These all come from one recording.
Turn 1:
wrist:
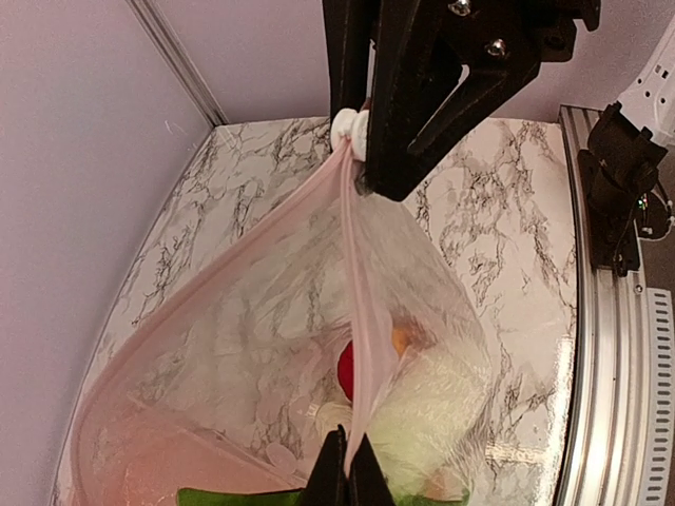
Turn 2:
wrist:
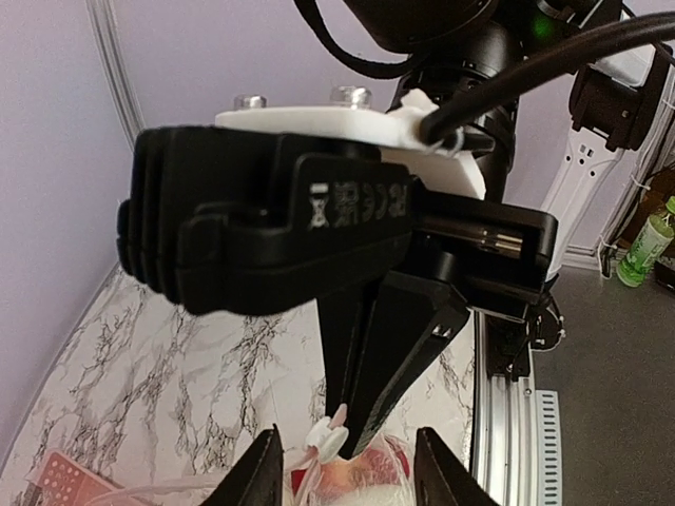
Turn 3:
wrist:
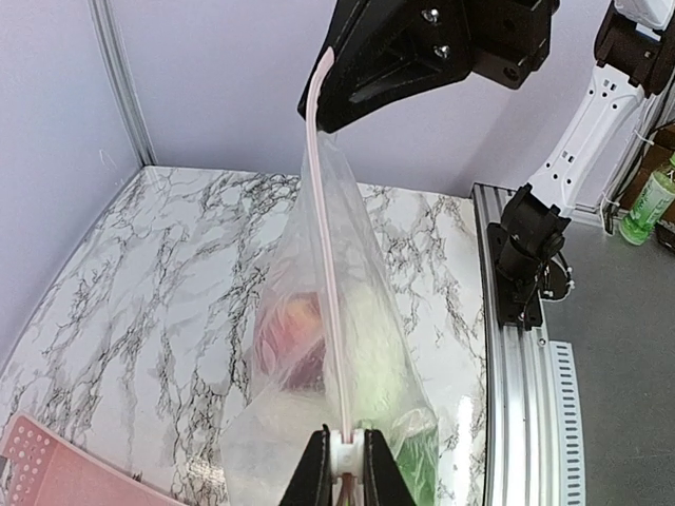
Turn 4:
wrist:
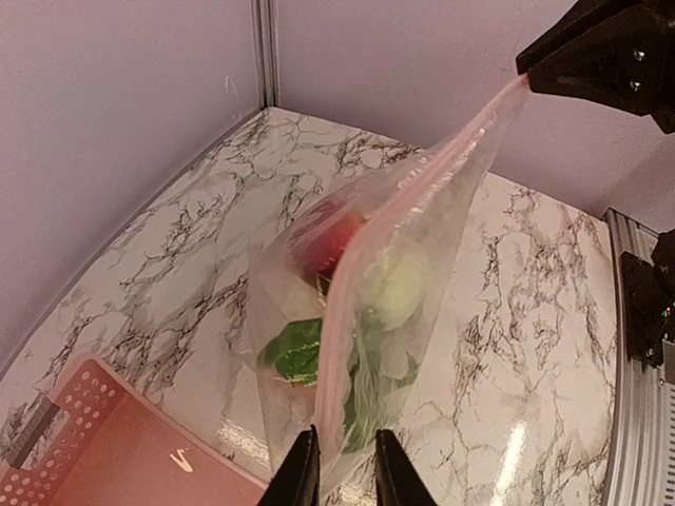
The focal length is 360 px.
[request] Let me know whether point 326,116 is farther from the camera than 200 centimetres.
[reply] no
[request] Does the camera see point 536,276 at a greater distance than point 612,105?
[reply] yes
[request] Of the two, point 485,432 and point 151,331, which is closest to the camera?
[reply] Point 485,432, I think.
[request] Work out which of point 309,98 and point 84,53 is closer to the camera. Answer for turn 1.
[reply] Pretty sure it's point 84,53.
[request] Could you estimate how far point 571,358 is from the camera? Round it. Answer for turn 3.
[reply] I'd say 41 centimetres.
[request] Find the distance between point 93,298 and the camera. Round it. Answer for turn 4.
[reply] The depth is 38 centimetres.
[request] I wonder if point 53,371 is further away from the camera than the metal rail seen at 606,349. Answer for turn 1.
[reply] yes
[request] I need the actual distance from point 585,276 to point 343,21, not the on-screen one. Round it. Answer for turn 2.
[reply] That's roughly 64 centimetres.
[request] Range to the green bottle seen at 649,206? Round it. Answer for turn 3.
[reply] 49 centimetres, roughly.
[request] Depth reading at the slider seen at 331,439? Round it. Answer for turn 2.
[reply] Approximately 12 centimetres.
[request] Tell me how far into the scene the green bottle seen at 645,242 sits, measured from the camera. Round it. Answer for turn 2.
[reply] I'd say 50 centimetres.
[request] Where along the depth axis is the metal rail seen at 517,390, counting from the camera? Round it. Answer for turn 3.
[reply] It's roughly 39 centimetres from the lens.
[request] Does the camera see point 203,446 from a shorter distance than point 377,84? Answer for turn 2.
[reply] yes
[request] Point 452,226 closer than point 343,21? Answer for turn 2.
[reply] yes
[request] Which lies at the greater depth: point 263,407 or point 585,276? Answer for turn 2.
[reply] It's point 585,276.
